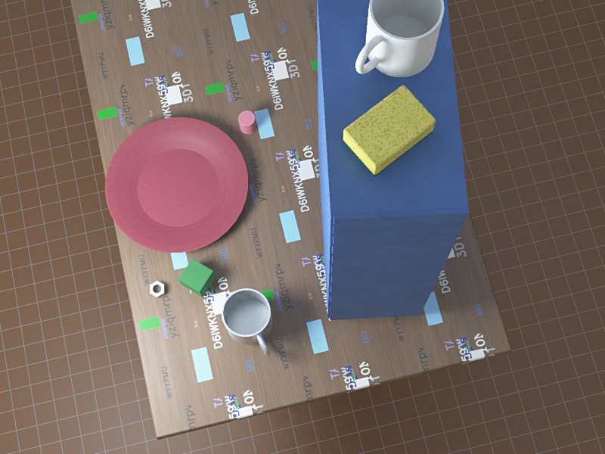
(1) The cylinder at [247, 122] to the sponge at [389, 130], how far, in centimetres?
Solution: 70 centimeters
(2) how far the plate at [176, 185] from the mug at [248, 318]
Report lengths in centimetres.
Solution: 29 centimeters
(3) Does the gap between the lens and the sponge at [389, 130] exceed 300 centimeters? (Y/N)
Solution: N
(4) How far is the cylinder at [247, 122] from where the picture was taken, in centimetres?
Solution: 183 centimeters
